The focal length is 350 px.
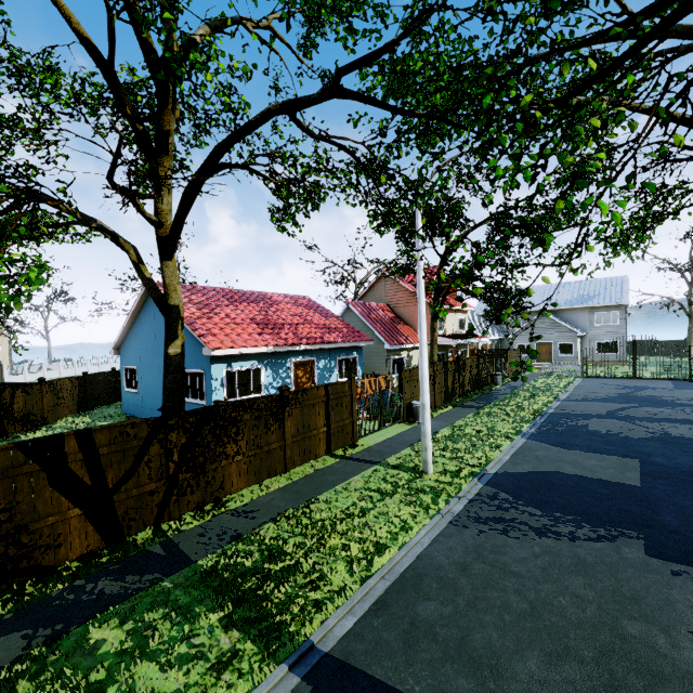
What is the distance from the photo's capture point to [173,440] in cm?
789

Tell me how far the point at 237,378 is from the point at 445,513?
32.2 ft

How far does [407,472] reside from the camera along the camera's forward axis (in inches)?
407

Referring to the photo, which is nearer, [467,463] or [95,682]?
[95,682]

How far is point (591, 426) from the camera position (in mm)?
14734

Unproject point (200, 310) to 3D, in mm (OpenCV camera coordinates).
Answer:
(-6604, -1645, 15711)

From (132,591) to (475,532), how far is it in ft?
21.1

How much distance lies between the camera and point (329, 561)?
6.43 meters

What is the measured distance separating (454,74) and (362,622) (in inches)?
354

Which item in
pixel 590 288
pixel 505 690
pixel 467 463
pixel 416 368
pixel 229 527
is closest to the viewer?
pixel 505 690

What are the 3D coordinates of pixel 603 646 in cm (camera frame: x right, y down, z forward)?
(335, 391, 451)

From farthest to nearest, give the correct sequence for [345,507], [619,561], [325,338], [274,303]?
[274,303], [325,338], [345,507], [619,561]

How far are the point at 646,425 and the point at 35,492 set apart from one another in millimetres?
19980

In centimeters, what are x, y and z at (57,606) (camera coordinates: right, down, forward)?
(-456, 412, 548)

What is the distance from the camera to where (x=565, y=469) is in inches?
405

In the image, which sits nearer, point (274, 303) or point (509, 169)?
point (509, 169)

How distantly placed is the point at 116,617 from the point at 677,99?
32.9 ft

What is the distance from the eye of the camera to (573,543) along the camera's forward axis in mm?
6738

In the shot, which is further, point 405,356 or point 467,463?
point 405,356

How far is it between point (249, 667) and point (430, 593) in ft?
9.29

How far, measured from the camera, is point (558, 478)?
31.9 feet

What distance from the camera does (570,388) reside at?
24.4 metres

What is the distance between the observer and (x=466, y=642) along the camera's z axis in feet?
15.3
